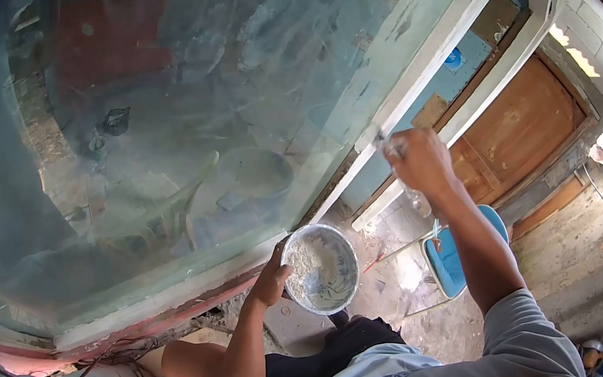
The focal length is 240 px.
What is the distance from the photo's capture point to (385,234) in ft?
5.701

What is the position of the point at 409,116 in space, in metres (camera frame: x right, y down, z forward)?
(0.493, -0.336, 0.998)

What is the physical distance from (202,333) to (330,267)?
447 millimetres

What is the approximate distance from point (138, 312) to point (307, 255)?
1.430 feet

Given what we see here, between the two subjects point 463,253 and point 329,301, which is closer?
point 463,253

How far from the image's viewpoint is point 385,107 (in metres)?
0.358

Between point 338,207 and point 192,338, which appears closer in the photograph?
point 192,338

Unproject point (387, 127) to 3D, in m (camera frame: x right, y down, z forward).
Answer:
(0.144, -0.105, 0.382)

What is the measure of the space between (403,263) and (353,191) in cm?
69.2

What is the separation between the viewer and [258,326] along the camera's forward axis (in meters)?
0.398

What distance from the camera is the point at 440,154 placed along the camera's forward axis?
304 millimetres

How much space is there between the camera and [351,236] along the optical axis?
1627 millimetres

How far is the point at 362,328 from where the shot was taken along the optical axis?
63.2cm

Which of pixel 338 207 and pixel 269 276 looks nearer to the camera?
pixel 269 276

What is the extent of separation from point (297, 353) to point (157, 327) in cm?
44.0

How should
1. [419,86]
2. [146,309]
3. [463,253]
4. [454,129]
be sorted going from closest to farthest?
[463,253] → [419,86] → [146,309] → [454,129]

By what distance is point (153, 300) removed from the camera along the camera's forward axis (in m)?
0.428

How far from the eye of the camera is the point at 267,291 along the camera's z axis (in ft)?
1.383

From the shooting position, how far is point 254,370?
0.330 metres

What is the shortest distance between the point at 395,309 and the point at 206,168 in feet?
5.081

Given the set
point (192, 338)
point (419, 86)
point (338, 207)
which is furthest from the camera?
point (338, 207)

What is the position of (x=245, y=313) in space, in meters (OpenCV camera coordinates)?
(-0.108, 0.234, 0.404)

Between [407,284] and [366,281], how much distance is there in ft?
1.217
